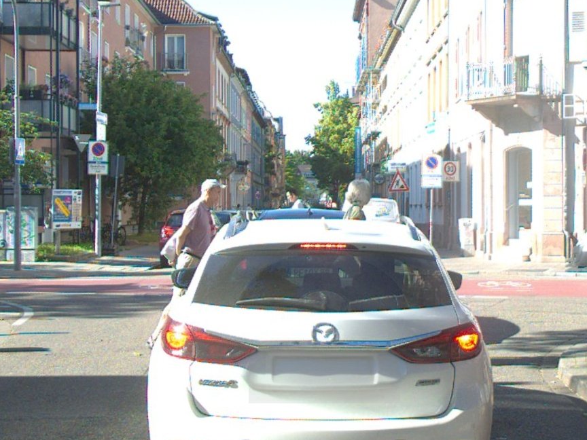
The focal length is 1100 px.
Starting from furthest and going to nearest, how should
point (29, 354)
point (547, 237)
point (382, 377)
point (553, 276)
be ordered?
1. point (547, 237)
2. point (553, 276)
3. point (29, 354)
4. point (382, 377)

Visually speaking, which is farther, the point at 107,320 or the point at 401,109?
the point at 401,109

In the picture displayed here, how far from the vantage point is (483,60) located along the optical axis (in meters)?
32.7

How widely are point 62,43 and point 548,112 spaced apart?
16012 millimetres

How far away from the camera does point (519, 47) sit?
98.6 feet

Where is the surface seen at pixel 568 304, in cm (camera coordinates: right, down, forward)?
(430, 125, 1691)

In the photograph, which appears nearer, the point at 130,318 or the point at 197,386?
the point at 197,386

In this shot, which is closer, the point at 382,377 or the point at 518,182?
the point at 382,377

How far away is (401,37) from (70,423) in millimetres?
54492

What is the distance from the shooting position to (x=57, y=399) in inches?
361

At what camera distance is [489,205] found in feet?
102

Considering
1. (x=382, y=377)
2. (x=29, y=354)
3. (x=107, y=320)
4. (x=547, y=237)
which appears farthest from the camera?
(x=547, y=237)

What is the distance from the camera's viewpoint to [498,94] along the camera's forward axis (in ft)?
99.4

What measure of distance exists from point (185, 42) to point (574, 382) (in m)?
61.1

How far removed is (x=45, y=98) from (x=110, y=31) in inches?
796

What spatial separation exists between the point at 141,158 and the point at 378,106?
119 feet

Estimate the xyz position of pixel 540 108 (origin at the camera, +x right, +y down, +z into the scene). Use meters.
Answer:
(6.61, -2.83, 28.99)

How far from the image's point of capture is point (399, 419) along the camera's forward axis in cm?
511

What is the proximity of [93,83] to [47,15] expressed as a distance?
404 inches

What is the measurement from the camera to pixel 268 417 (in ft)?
16.8

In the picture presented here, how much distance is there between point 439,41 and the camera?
1736 inches

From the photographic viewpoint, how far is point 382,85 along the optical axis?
78543 mm

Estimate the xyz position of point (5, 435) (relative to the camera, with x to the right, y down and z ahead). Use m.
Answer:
(-1.98, 1.41, 7.68)
